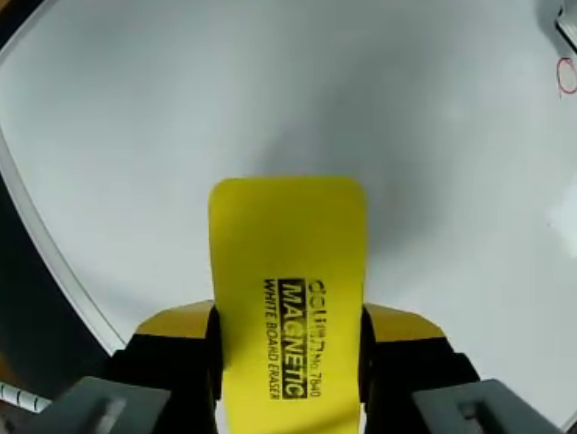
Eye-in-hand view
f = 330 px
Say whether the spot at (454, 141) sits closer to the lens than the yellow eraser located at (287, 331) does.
No.
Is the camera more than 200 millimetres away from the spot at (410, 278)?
No.
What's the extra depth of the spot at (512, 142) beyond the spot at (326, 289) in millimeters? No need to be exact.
~69 millimetres.
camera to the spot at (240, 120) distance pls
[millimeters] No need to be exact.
~169 millimetres.
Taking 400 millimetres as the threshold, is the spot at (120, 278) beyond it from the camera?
No.
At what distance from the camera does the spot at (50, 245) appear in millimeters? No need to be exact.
~176 millimetres.
